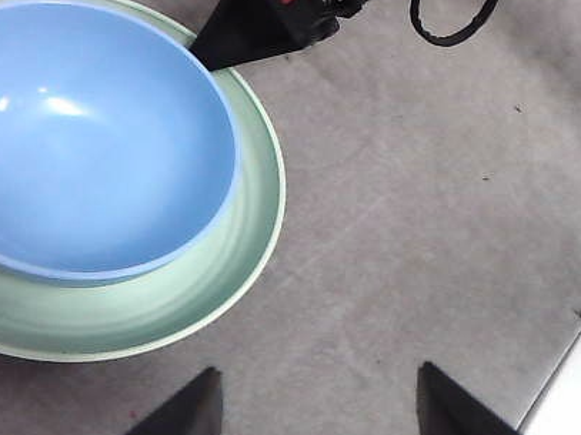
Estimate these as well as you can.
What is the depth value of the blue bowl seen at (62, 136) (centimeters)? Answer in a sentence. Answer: The camera sees the blue bowl seen at (62, 136) at a depth of 31.8 cm.
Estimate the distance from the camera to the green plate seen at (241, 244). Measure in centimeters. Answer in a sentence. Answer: From where the picture was taken, the green plate seen at (241, 244) is about 31.2 cm away.
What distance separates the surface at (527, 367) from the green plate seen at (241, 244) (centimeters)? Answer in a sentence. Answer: Between the surface at (527, 367) and the green plate seen at (241, 244), the distance is 19.1 cm.
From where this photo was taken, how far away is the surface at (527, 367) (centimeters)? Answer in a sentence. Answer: The surface at (527, 367) has a depth from the camera of 37.6 cm.
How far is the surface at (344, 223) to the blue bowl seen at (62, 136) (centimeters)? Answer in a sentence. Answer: Between the surface at (344, 223) and the blue bowl seen at (62, 136), the distance is 15.9 cm.
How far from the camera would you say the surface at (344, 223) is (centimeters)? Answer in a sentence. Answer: In this image, the depth of the surface at (344, 223) is roughly 37.8 cm.
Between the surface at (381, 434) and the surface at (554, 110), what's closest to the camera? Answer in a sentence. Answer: Of the surface at (381, 434) and the surface at (554, 110), the lower depth value goes to the surface at (381, 434).
